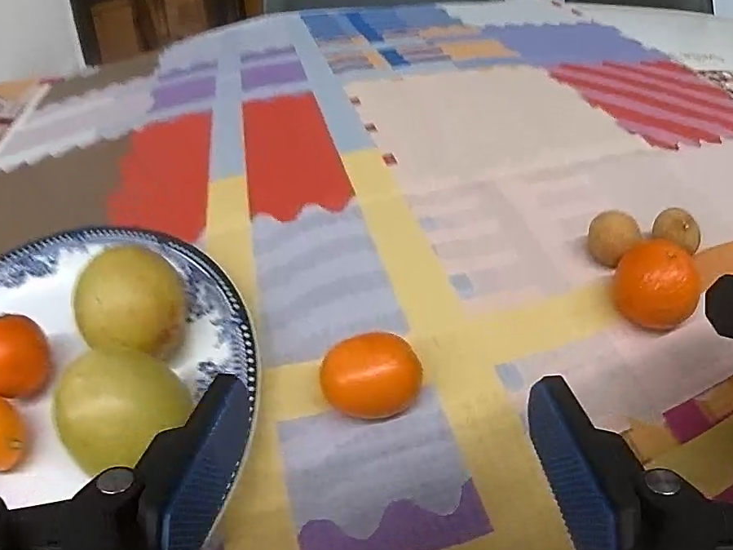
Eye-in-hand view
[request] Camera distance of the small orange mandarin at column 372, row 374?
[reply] 16.2 centimeters
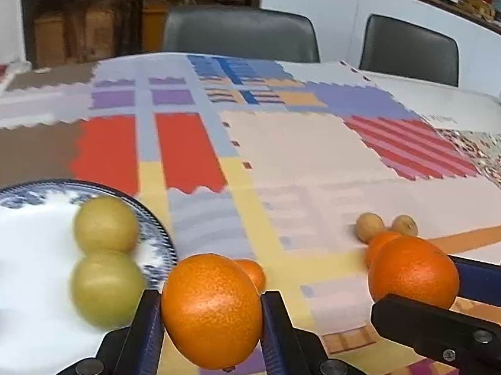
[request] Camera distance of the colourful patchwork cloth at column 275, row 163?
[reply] 39.7 centimeters
